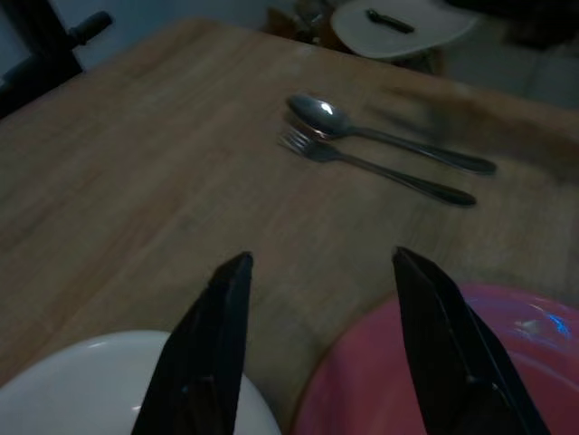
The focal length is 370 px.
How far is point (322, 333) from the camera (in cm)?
22.2
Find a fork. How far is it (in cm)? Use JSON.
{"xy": [310, 149], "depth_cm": 32.0}
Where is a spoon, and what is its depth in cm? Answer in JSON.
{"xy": [330, 122], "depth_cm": 33.3}
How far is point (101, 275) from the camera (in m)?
0.27
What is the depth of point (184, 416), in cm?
6.2
